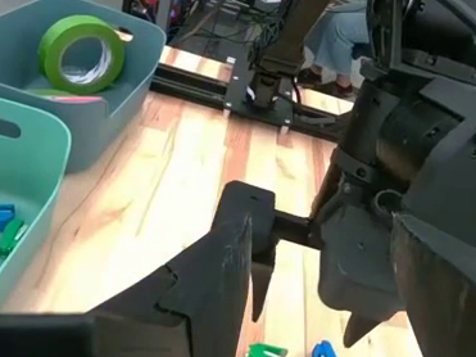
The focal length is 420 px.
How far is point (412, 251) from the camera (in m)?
0.092
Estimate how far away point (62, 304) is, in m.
0.386
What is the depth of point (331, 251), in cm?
23.1
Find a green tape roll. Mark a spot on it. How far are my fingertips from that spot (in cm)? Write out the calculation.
Where the fingertips would meet: pixel (324, 230), depth ≈ 11.0 cm
Green tape roll: pixel (76, 27), depth ≈ 57.1 cm
Forward = object depth − fingertip depth = 57.1 − 11.0 = 46.1 cm
Right of the fingertips ≈ -30.1 cm
Down from the fingertips ≈ -19.9 cm
Straight-line distance = √(forward² + right² + down²) = √(46.1² + (-30.1)² + (-19.9)²) = 58.5 cm
